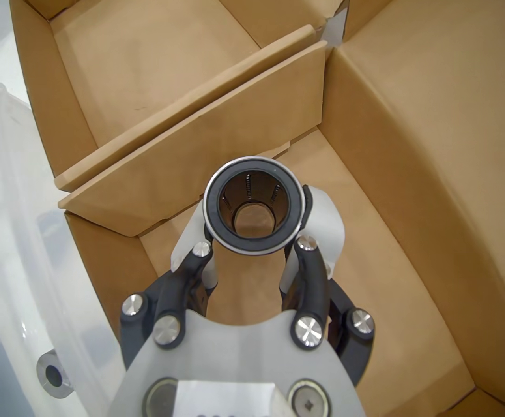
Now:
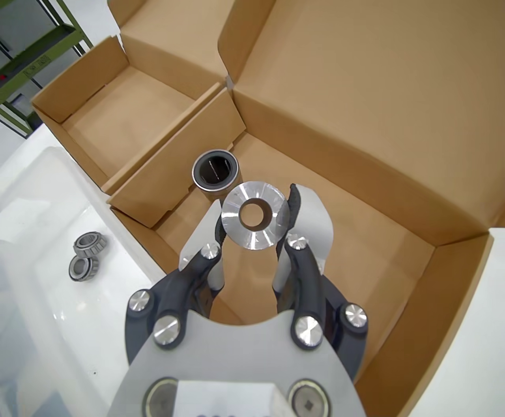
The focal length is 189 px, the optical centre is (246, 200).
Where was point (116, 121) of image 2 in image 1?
[121, 34]
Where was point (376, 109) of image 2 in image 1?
out of view
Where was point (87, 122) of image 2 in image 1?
[83, 25]
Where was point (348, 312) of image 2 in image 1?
on the gripper
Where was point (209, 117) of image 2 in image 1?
[272, 92]
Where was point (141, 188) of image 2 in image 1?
[121, 191]
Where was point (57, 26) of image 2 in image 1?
out of view
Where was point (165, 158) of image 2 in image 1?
[172, 151]
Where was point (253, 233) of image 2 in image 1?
moved
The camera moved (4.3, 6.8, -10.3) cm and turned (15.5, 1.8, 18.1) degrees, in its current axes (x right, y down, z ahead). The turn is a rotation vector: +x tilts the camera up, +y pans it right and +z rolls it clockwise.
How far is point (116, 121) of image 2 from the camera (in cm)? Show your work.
Same point in image 1: (121, 34)
Lens distortion: too large to triangulate
Depth by eye ≈ 34.4 cm
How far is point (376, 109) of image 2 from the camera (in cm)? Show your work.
Same point in image 1: out of view, so can't triangulate
Depth by eye ≈ 16.7 cm
